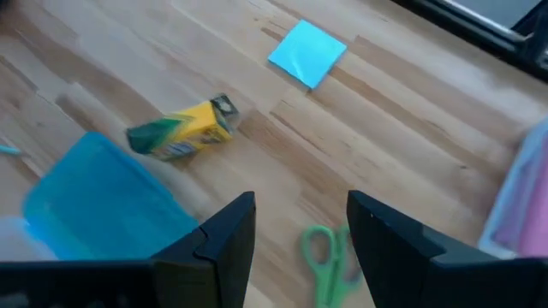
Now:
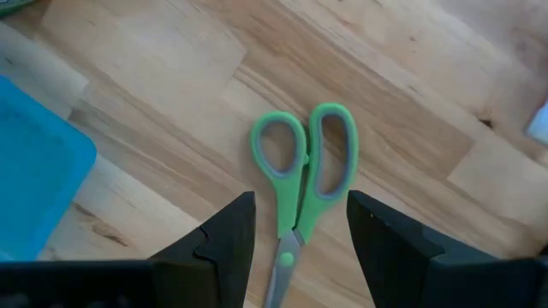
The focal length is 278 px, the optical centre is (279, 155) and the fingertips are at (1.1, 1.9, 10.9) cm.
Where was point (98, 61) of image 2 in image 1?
[217, 187]
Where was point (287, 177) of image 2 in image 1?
[323, 267]
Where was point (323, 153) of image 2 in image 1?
[348, 255]
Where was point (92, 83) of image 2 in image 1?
[210, 199]
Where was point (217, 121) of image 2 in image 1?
[282, 229]
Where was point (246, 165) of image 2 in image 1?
[298, 258]
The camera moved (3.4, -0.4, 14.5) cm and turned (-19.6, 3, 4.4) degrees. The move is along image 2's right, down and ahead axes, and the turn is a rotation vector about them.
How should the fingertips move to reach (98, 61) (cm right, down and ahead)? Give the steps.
In image 1: (217, 187)
Lens distortion: small
Without the rotation = (217, 187) rotated by (19.6, -3, -4.4) degrees = (199, 96)
Disparity in x = 199 - 98 = 101 px
Pixels from centre = 199 - 279 = -80 px
Depth = (focal length * move right - pixels from centre * move ahead) / disparity = (278 * 3.4 - (-80) * 14.5) / 101 = (945.2 - (-1160)) / 101 = 2105.2 / 101 = 20.8 cm
Right of the camera ≈ -13.7 cm
Down from the camera ≈ -7.1 cm
From the fingertips = (right, down, depth) - fingertips = (-13.7, -7.1, 20.8) - (1.1, 1.9, 10.9) = (-14.8, -9.0, 9.9) cm
Would the fingertips close on that exact spot? no
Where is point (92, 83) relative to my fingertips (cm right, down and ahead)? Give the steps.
In image 1: (210, 199)
Lens distortion: small
Without the rotation = (210, 199) rotated by (19.6, -3, -4.4) degrees = (194, 109)
Disparity in x = 194 - 92 = 102 px
Pixels from centre = 194 - 279 = -85 px
Depth = (focal length * move right - pixels from centre * move ahead) / disparity = (278 * 3.4 - (-85) * 14.5) / 102 = (945.2 - (-1232.5)) / 102 = 2177.7 / 102 = 21.3 cm
Right of the camera ≈ -14.5 cm
Down from the camera ≈ -5.6 cm
From the fingertips = (right, down, depth) - fingertips = (-14.5, -5.6, 21.3) - (1.1, 1.9, 10.9) = (-15.6, -7.5, 10.4) cm
Would the fingertips close on that exact spot? no
